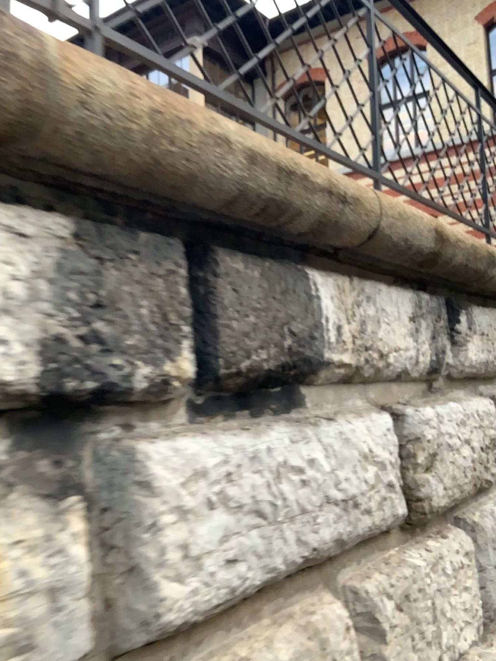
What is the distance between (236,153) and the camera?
1264 millimetres

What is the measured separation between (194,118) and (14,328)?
1.69ft

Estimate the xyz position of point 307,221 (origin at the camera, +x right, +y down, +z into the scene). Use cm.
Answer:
(15, -28, 161)

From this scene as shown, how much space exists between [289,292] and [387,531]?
865 mm

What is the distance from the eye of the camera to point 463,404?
2.48 m

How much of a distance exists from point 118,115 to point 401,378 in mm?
1531

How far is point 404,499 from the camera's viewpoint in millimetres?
2054

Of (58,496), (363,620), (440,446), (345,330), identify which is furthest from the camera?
(440,446)

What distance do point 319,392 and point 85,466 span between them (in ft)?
2.87

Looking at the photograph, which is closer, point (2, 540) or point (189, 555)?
point (2, 540)

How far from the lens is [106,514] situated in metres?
1.10

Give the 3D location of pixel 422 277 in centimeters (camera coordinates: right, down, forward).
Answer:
(67, -20, 244)

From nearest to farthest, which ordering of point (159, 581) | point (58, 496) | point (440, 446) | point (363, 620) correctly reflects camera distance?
point (58, 496)
point (159, 581)
point (363, 620)
point (440, 446)

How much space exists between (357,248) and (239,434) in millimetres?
775

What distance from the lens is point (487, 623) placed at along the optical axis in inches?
92.4

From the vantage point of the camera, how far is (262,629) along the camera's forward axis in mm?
1373

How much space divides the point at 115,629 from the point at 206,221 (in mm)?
866

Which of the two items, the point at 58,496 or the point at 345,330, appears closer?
the point at 58,496

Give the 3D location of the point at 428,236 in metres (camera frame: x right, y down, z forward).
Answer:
(0.61, -0.32, 2.15)

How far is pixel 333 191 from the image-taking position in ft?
5.27

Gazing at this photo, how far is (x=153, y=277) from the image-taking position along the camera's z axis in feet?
4.07

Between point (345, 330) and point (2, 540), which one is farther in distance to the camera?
point (345, 330)

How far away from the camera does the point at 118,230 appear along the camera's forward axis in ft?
3.88
